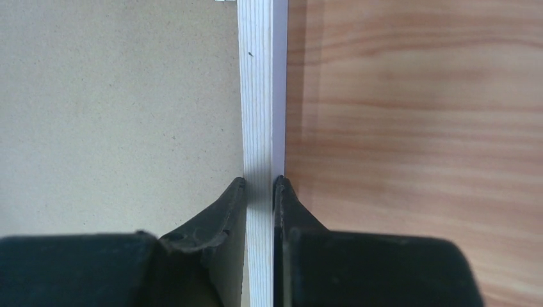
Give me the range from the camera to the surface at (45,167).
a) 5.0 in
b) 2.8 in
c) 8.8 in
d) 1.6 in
c
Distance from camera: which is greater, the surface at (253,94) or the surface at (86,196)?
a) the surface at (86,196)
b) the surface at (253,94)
a
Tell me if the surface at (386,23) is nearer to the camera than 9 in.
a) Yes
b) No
a
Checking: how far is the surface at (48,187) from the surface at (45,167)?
0.7 in
